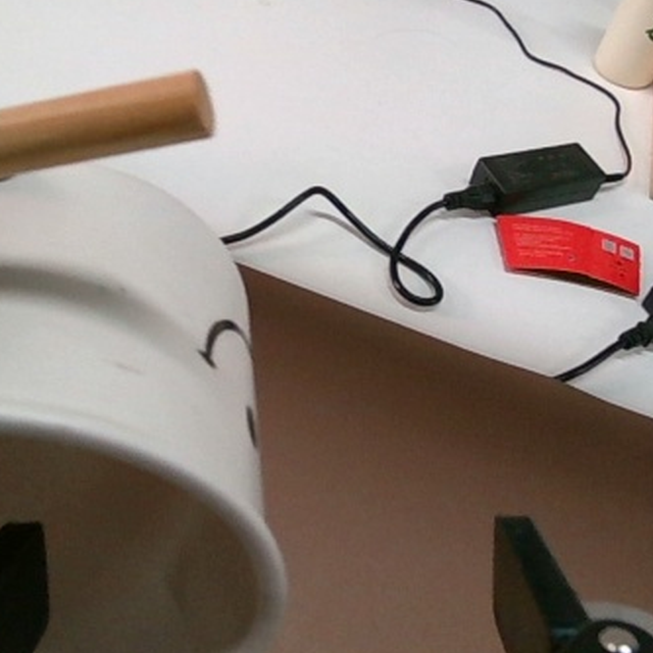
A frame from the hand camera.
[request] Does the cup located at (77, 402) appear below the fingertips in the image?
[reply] No.
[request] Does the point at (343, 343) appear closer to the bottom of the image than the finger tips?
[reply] No.
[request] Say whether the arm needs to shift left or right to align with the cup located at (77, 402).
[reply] Left, judging by the image.
